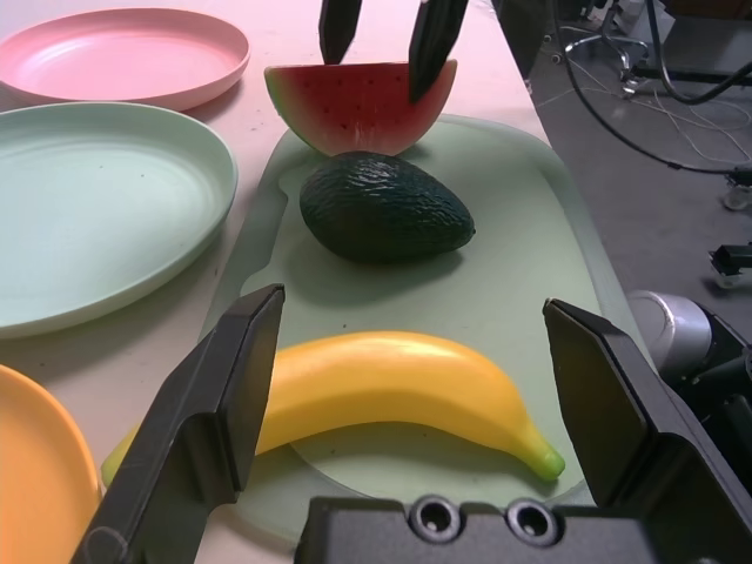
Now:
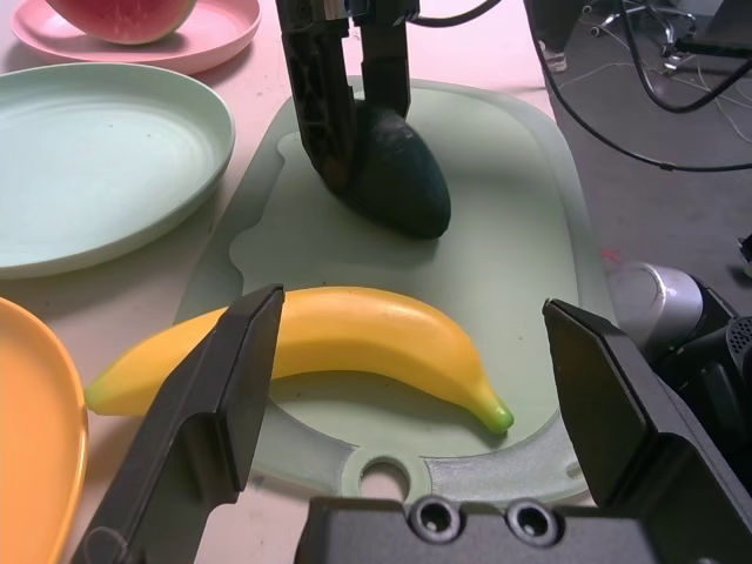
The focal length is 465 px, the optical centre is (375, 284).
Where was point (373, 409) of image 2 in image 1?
[413, 462]
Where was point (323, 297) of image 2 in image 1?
[355, 345]
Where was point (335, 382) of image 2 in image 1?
[370, 434]
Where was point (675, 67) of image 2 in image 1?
[633, 91]
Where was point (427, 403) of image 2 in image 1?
[469, 451]
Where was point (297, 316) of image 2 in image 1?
[330, 367]
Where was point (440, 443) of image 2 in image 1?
[489, 495]
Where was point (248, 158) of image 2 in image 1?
[248, 195]
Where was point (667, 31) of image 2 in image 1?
[623, 57]
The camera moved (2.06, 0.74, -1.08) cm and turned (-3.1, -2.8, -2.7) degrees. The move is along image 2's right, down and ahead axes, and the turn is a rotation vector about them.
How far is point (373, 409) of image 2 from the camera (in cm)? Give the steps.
Same point in image 1: (413, 462)
Lens distortion: small
Without the rotation = (413, 462) rotated by (3.1, 2.8, 2.7) degrees = (427, 437)
Disparity in x = 427 - 373 = 54 px
Pixels from centre = 427 - 375 = 52 px
Depth = (focal length * move right - pixels from centre * move ahead) / disparity = (465 * 2.06 - 52 * (-1.08)) / 54 = (957.9 - (-56.16)) / 54 = 1014.06 / 54 = 18.8 cm
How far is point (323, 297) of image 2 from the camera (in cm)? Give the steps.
Same point in image 1: (355, 345)
Lens distortion: small
Without the rotation = (355, 345) rotated by (3.1, 2.8, 2.7) degrees = (376, 319)
Disparity in x = 376 - 323 = 53 px
Pixels from centre = 376 - 375 = 1 px
Depth = (focal length * move right - pixels from centre * move ahead) / disparity = (465 * 2.06 - 1 * (-1.08)) / 53 = (957.9 - (-1.08)) / 53 = 958.98 / 53 = 18.1 cm
